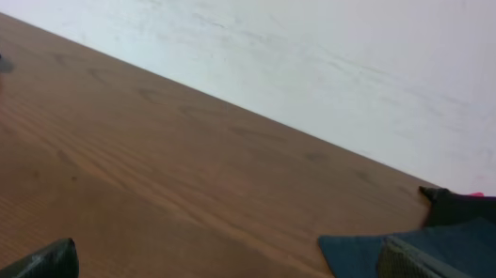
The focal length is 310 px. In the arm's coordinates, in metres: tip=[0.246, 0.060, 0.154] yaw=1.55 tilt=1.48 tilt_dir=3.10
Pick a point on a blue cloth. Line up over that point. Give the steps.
Blue cloth: pixel (471, 245)
Going straight down, the gripper lands: below the image
Error right in the image: about 0.351 m
Error up in the image: about 0.209 m
Image right, in the arm's axes = (cos(yaw), sin(yaw)) = (cos(1.55), sin(1.55)) = (0.021, 1.000)
Image up, in the arm's axes = (-sin(yaw), cos(yaw)) = (-1.000, 0.021)
Move = error right * image right + error up * image up = 0.351 * (0.021, 1.000) + 0.209 * (-1.000, 0.021) = (-0.202, 0.355) m
Target = tip + move = (0.246, 0.060) + (-0.202, 0.355) = (0.044, 0.415) m
Distance to move = sqrt((-0.202)^2 + 0.355^2) = 0.408 m
Already lined up (within 0.02 m)? 0.408 >= 0.02, so no
